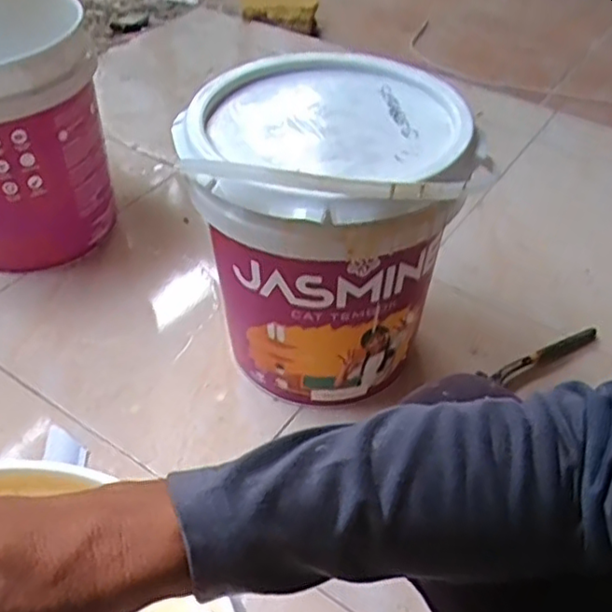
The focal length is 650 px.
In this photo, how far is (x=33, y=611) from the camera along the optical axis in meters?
0.203

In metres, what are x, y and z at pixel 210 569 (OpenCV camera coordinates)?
(-0.034, 0.095, 0.235)

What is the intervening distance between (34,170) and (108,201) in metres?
0.157

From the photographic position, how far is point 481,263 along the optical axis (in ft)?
3.475

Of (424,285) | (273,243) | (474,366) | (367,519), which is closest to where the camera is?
(367,519)

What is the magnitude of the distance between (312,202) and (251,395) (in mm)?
344

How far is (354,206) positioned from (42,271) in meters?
0.648

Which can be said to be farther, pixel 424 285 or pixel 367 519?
pixel 424 285

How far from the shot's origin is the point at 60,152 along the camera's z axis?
0.926 metres

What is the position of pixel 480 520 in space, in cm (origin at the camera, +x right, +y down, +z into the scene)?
(7.6, 9.3, 28.4)

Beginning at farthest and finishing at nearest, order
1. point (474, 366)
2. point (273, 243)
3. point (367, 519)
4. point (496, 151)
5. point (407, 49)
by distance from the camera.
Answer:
point (407, 49) → point (496, 151) → point (474, 366) → point (273, 243) → point (367, 519)

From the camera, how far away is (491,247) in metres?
1.067

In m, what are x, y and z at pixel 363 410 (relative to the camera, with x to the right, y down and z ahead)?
(0.074, 0.135, 0.840)

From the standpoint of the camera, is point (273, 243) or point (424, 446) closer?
point (424, 446)

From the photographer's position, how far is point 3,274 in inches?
39.75

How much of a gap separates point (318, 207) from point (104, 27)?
56.71 inches

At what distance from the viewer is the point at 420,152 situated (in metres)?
0.658

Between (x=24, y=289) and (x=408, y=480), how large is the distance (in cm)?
86.2

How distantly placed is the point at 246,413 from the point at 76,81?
0.522 m

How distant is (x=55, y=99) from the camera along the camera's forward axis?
0.879 m

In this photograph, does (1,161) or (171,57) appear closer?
(1,161)

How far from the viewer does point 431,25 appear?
195.1 centimetres

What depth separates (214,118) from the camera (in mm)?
709
